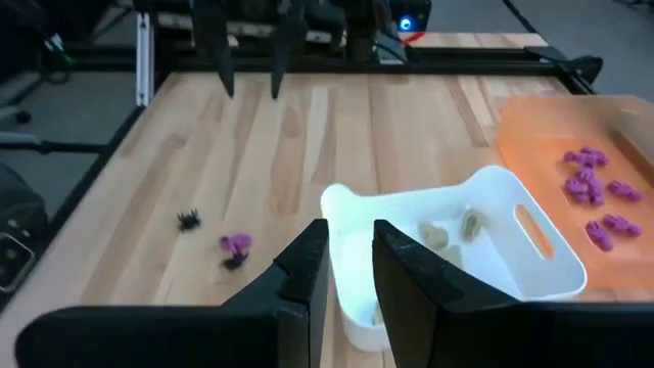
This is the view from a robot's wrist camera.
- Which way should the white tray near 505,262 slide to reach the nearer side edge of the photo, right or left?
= right
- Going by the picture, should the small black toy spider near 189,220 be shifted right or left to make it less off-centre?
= right
